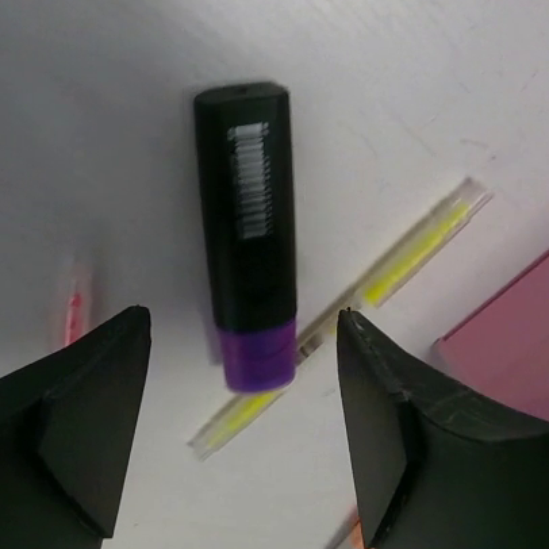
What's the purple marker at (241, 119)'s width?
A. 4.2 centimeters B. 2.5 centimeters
B
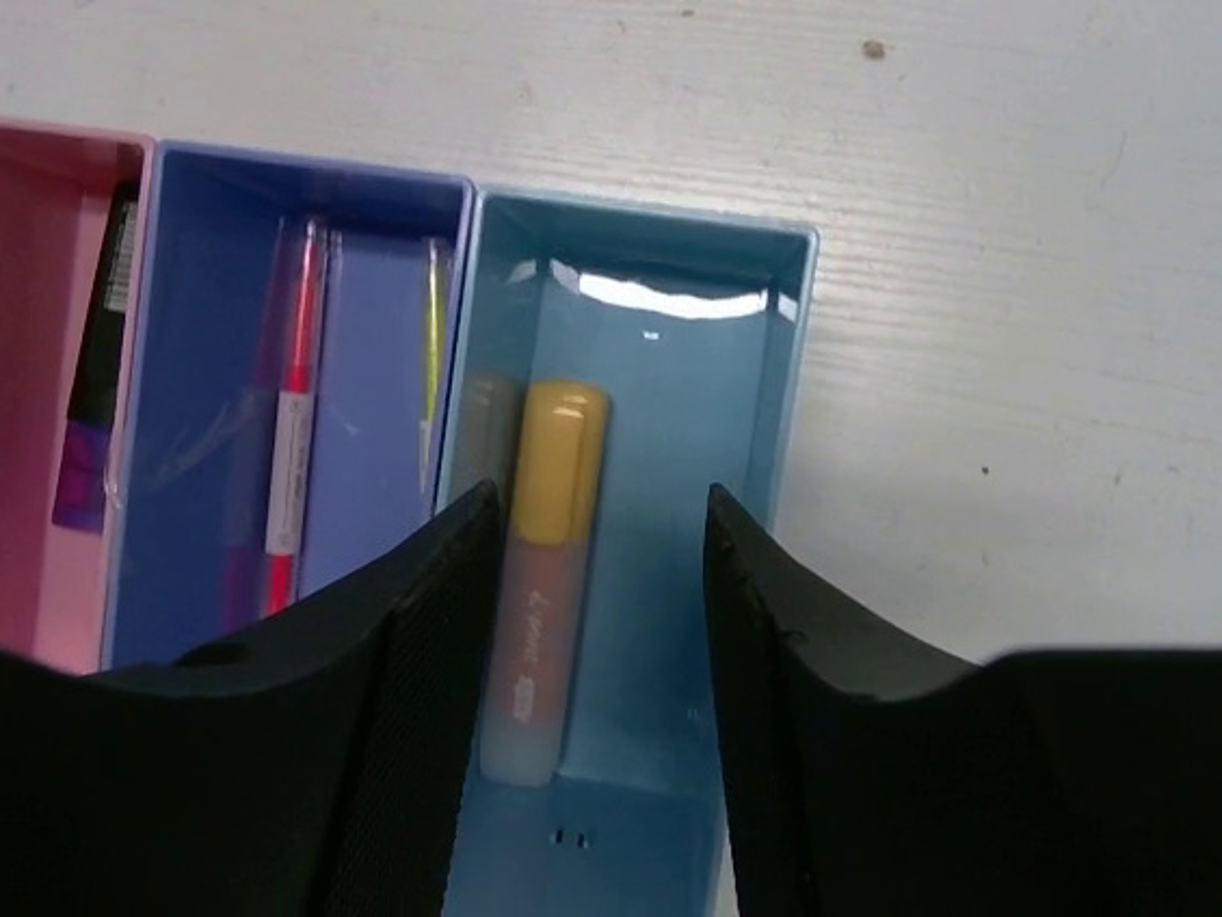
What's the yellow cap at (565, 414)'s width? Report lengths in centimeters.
2.2 centimeters.
